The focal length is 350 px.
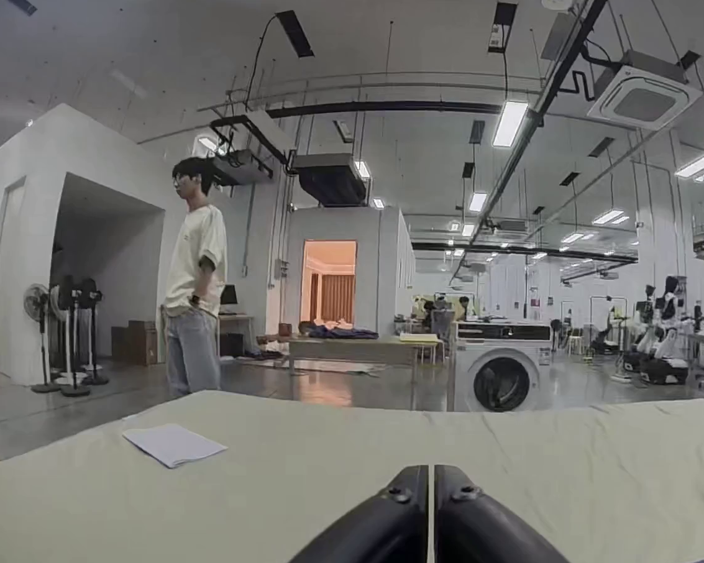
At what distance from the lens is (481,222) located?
26.336 ft

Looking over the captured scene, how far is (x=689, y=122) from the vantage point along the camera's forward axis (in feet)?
15.498

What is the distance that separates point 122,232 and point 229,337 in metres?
2.613

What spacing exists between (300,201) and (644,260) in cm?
761.4

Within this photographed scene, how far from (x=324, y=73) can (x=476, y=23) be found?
2915 mm

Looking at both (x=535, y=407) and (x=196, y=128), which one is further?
(x=196, y=128)

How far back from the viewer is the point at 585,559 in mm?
273

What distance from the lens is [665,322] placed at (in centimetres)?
358.2

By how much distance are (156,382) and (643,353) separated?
22.174ft

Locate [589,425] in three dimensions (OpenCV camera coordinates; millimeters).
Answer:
(650, 400, 763)

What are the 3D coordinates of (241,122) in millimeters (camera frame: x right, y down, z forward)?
(-1690, -2322, 4777)

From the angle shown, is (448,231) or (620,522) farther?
(448,231)

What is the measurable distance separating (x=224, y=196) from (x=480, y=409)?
6.204m

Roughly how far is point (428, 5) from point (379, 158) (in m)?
5.275

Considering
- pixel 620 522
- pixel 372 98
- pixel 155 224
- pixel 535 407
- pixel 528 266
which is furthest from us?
pixel 528 266

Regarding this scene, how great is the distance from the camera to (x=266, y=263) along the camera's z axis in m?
6.786

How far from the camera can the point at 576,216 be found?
8055mm

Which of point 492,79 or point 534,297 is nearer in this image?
point 492,79

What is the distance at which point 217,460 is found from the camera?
2.015 feet

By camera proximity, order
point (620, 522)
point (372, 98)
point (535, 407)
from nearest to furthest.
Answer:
point (620, 522) < point (535, 407) < point (372, 98)

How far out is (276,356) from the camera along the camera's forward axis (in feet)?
21.386

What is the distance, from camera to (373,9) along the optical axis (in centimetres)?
435.1

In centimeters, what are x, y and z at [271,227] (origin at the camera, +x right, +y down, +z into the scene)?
(-159.2, -106.0, 686.5)
